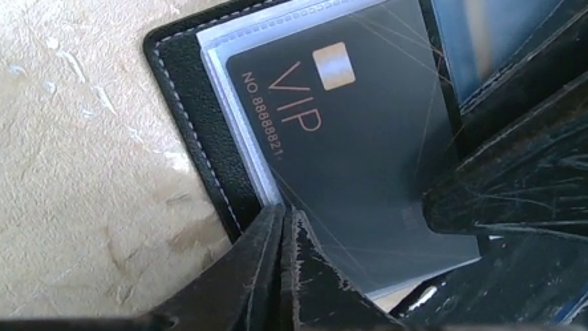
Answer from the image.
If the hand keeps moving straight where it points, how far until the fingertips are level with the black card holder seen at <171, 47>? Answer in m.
0.022 metres
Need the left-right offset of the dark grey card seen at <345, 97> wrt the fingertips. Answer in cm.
Right 1.7 centimetres
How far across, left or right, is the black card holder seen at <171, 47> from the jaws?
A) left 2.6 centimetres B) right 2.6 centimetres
A
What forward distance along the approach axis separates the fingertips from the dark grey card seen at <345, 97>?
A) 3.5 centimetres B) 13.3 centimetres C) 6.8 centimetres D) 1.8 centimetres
D
